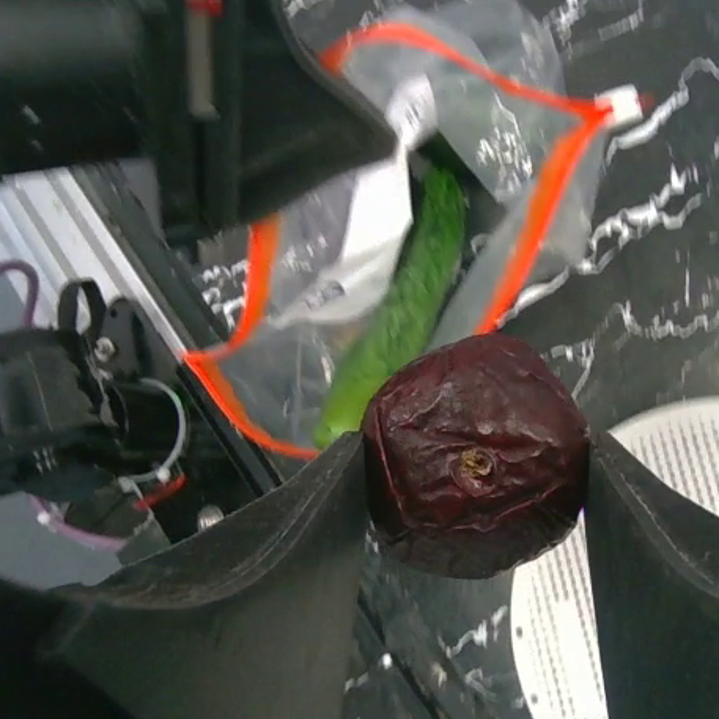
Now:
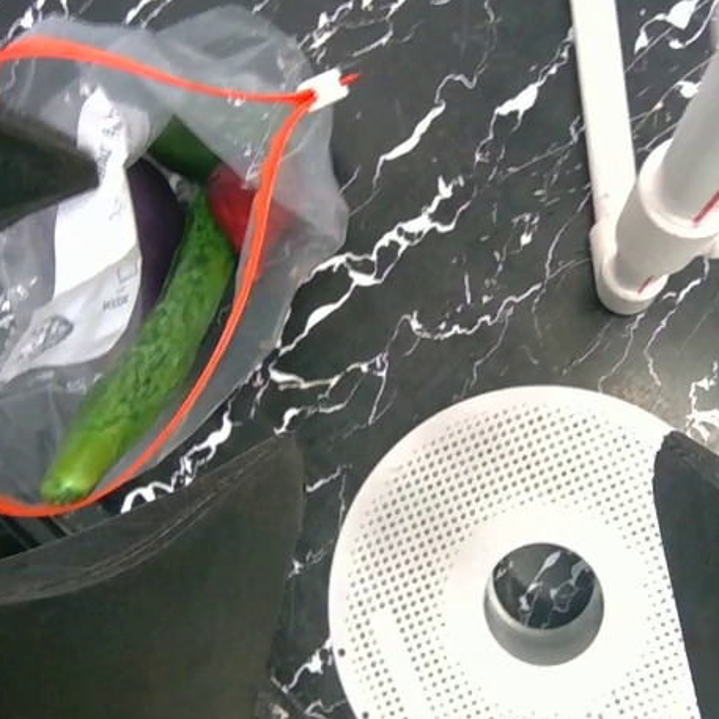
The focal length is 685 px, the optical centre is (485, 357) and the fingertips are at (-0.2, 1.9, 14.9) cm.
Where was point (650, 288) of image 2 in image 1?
out of view
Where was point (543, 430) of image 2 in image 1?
out of view
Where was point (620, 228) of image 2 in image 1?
out of view
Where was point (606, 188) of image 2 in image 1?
out of view
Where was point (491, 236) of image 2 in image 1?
out of view
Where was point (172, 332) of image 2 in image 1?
[416, 296]
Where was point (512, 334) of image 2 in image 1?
out of view
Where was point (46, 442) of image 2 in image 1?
[292, 385]
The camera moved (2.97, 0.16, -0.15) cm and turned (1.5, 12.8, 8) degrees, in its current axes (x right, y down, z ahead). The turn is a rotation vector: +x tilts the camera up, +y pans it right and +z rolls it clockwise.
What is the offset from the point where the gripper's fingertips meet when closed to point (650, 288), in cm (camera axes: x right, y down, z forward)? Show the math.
In image 1: out of view, so can't triangulate
Depth by eye: about 33.4 cm
Right of the camera = (x - centre x) * depth / focal length = (650 - 485) * 33.4 / 685 = 8.0 cm
Down from the camera = (y - centre y) * depth / focal length = (288 - 357) * 33.4 / 685 = -3.4 cm
Offset = (right, down, depth) - fingertips = (8.0, -3.4, 33.4) - (-0.2, 1.9, 14.9) = (8.2, -5.3, 18.5) cm
Is that point where the fingertips would close? no
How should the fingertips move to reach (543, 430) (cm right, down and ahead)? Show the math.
In image 1: out of view, so can't triangulate
Depth by eye: about 32.0 cm
Right of the camera = (x - centre x) * depth / focal length = (543 - 485) * 32.0 / 685 = 2.7 cm
Down from the camera = (y - centre y) * depth / focal length = (430 - 357) * 32.0 / 685 = 3.4 cm
Offset = (right, down, depth) - fingertips = (2.7, 3.4, 32.0) - (-0.2, 1.9, 14.9) = (2.9, 1.5, 17.1) cm
Is that point where the fingertips would close? no
